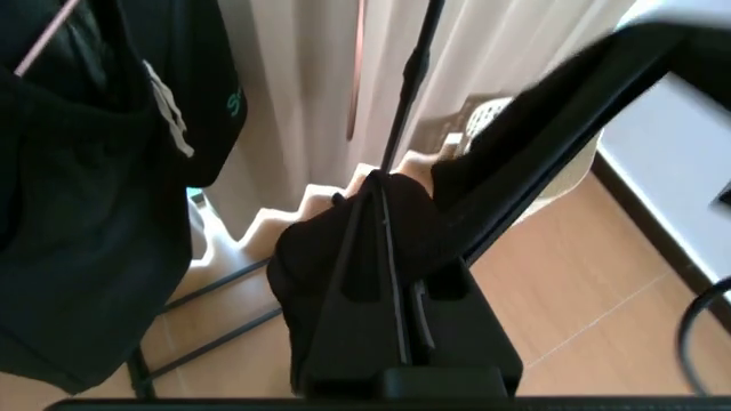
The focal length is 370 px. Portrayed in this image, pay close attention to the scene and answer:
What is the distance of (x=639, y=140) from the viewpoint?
1.256 meters

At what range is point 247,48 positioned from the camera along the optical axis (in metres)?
0.590

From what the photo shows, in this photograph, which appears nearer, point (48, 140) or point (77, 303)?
point (48, 140)

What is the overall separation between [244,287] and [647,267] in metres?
1.382

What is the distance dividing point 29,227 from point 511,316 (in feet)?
3.989

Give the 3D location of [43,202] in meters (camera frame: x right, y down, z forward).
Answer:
(-0.253, -0.001, 0.296)

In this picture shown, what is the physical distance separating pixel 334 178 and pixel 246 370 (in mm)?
630

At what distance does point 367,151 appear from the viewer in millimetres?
1143

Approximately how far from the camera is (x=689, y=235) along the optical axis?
122.4 centimetres

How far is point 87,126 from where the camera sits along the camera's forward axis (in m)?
0.294

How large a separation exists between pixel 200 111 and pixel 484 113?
37.51 inches

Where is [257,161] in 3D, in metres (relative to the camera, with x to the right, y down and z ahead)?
(-0.255, -0.107, 0.921)

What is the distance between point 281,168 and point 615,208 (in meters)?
1.254

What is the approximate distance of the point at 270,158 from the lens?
0.921 m

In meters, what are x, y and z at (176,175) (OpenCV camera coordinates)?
(-0.217, -0.035, 0.438)

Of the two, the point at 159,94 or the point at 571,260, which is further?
the point at 571,260

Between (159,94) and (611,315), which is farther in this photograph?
(611,315)

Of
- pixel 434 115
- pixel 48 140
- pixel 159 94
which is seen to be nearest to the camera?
pixel 48 140

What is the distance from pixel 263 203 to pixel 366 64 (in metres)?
0.554

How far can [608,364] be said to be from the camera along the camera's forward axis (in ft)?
3.776

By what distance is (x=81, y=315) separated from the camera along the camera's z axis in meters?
0.398

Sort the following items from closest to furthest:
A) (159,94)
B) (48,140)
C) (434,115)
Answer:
(48,140) → (159,94) → (434,115)

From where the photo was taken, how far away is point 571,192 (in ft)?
4.658
